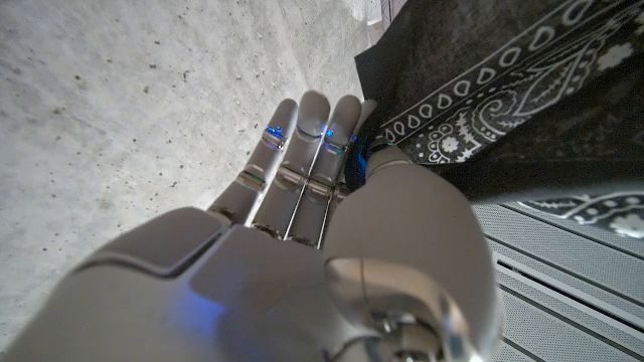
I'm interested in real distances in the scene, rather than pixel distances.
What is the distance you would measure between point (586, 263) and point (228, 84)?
1619 millimetres

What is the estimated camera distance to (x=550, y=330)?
1.036 meters

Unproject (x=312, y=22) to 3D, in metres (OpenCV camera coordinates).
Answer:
(-0.031, -0.345, 0.502)

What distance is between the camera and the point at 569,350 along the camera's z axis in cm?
100.0

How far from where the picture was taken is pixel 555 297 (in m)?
1.053

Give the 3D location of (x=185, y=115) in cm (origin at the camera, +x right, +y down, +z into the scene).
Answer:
(-22.1, -10.7, 35.1)

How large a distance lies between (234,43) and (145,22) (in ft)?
0.419

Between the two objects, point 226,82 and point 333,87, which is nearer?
point 226,82

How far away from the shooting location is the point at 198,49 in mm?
334

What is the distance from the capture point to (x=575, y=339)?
999 mm

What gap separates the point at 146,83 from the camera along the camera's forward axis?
0.297 m

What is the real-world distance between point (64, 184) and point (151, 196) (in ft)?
0.310

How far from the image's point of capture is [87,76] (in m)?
0.251

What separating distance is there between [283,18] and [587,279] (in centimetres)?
158.0

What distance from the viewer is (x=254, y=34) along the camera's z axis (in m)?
0.398

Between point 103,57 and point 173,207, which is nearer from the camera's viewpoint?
point 103,57

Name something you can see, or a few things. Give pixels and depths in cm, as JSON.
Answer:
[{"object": "concrete wall", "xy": [131, 91], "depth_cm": 28.7}]
